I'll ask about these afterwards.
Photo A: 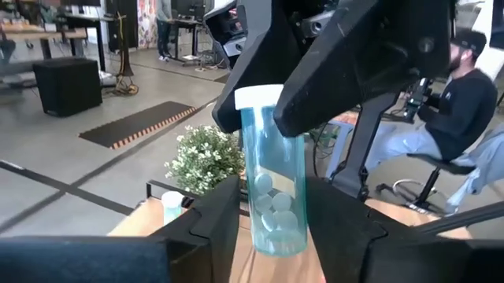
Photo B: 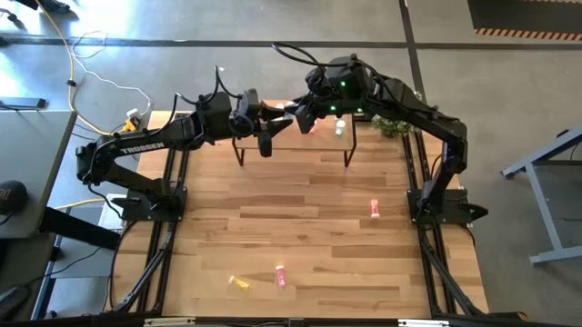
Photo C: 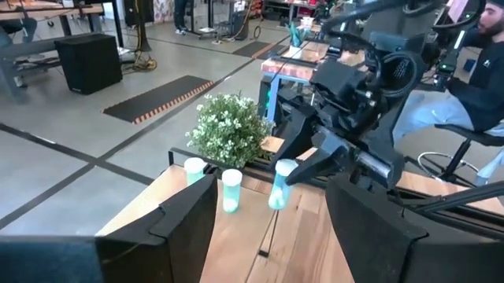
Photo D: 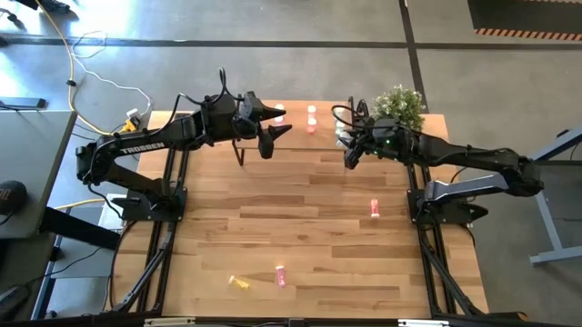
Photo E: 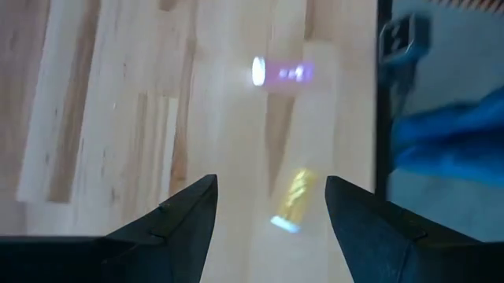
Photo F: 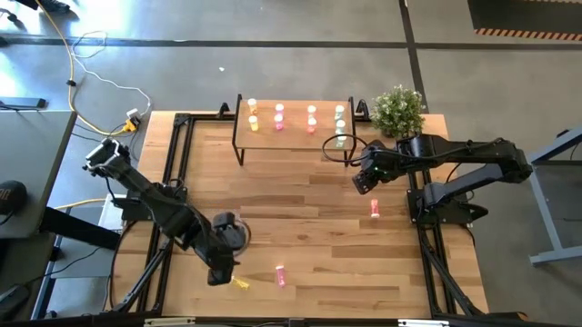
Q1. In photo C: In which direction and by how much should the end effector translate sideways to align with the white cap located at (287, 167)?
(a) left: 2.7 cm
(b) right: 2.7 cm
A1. b

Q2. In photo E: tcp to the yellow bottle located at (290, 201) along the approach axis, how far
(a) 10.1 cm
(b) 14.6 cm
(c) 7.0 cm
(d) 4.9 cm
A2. b

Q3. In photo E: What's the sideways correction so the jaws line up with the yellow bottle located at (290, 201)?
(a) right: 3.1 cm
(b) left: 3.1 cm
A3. a

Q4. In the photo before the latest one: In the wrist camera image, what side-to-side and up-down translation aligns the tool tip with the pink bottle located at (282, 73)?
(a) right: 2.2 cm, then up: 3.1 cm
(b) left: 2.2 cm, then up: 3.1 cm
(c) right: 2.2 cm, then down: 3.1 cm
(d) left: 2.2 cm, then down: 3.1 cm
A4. a

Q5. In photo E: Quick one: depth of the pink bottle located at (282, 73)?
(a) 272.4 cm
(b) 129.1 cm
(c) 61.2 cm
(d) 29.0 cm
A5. d

